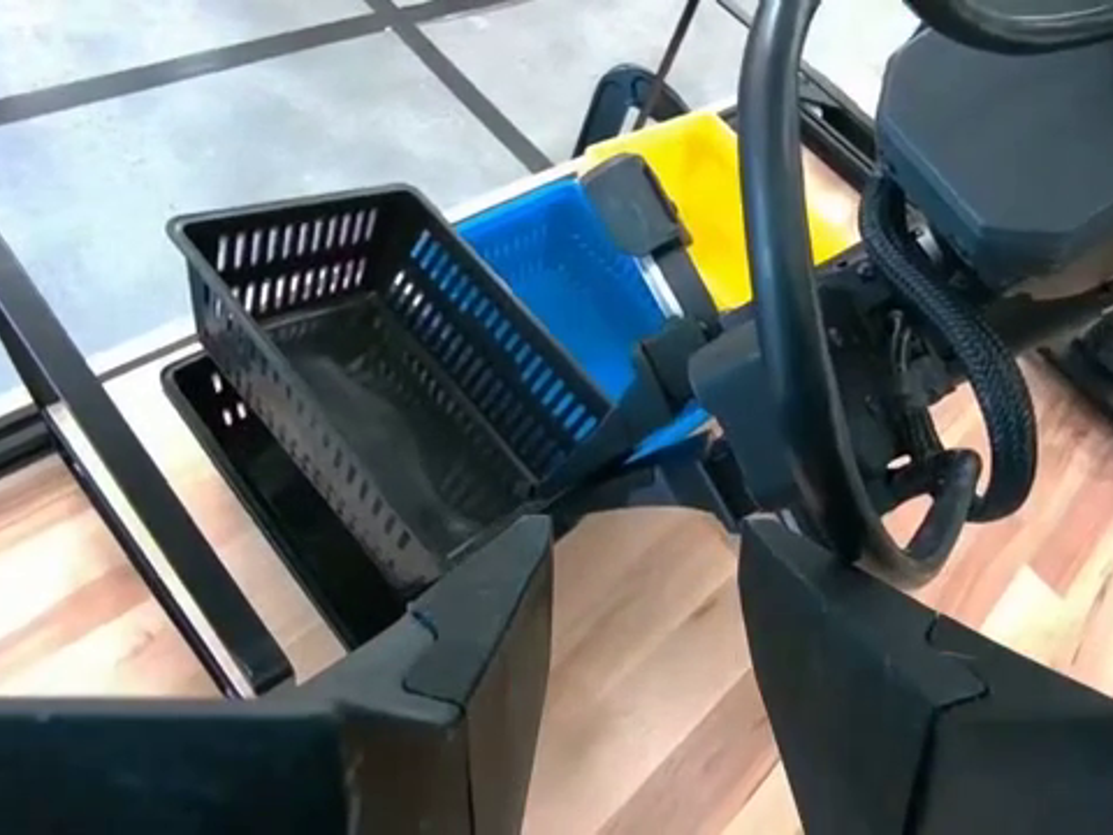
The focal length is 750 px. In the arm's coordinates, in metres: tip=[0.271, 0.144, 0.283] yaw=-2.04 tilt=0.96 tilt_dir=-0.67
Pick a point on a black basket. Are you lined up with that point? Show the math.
Black basket: at (425, 402)
Going straight down, the gripper lands at: (444, 809)
Offset right in the picture ~ -0.036 m
Offset up in the picture ~ 0.172 m
Picture right, in the arm's axes = (cos(yaw), sin(yaw)) = (cos(-2.04), sin(-2.04)) = (-0.452, -0.892)
Picture up, in the arm's axes = (-sin(yaw), cos(yaw)) = (0.892, -0.452)
Move = offset right * picture right + offset up * picture up = -0.036 * (-0.452, -0.892) + 0.172 * (0.892, -0.452) = (0.170, -0.046) m
Target = tip + move = (0.271, 0.144) + (0.170, -0.046) = (0.441, 0.098) m
Length of the move = sqrt(0.170**2 + (-0.046)**2) = 0.176 m
Lined up (within 0.02 m)? 0.176 >= 0.02, so no
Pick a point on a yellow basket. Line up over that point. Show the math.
Yellow basket: at (687, 147)
Going straight down, the gripper lands at: (444, 809)
Offset right in the picture ~ 0.103 m
Offset up in the picture ~ 0.373 m
Picture right, in the arm's axes = (cos(yaw), sin(yaw)) = (cos(-2.04), sin(-2.04)) = (-0.452, -0.892)
Picture up, in the arm's axes = (-sin(yaw), cos(yaw)) = (0.892, -0.452)
Move = offset right * picture right + offset up * picture up = 0.103 * (-0.452, -0.892) + 0.373 * (0.892, -0.452) = (0.286, -0.260) m
Target = tip + move = (0.271, 0.144) + (0.286, -0.260) = (0.557, -0.116) m
Length of the move = sqrt(0.286**2 + (-0.260)**2) = 0.387 m
Lined up before moving (within 0.02 m)? 0.387 >= 0.02, so no
